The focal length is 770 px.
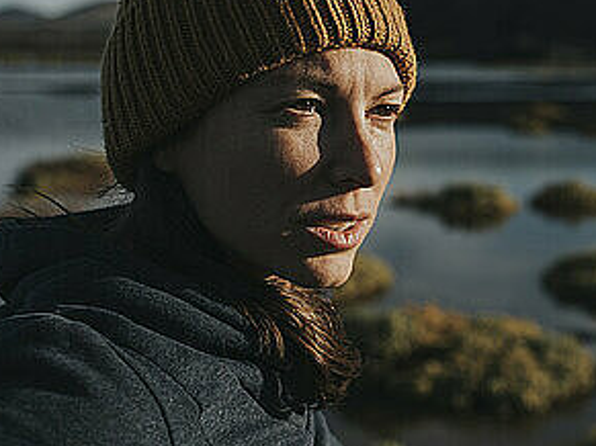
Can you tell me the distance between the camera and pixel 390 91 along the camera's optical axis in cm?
144

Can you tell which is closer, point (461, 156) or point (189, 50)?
point (189, 50)

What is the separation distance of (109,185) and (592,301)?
1447cm

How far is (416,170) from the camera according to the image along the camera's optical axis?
32.8 m

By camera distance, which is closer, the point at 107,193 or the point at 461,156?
the point at 107,193

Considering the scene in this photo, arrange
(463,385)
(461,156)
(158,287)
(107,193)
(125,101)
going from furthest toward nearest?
(461,156), (463,385), (107,193), (125,101), (158,287)

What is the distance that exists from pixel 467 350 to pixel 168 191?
10234 millimetres

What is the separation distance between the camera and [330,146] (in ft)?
4.46

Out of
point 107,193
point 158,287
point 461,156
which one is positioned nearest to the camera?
point 158,287

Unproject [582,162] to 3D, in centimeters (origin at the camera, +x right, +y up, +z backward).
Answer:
(1336, 281, -3473)

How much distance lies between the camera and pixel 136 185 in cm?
161

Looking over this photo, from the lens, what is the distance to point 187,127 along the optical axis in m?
1.47

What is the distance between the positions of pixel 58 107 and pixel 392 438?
211 ft

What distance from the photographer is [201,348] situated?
4.28ft

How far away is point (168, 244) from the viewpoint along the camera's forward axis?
142 cm

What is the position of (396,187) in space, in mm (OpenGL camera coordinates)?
(3734, 1361, -28989)

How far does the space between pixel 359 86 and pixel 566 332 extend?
1311 cm

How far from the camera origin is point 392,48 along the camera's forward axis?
146 centimetres

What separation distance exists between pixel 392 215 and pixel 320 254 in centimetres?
2308

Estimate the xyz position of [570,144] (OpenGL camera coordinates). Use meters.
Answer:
(15.12, 4.35, -41.11)

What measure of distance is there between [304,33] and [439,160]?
35.9 meters

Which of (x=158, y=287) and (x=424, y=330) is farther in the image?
(x=424, y=330)

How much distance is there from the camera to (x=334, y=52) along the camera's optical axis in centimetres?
138
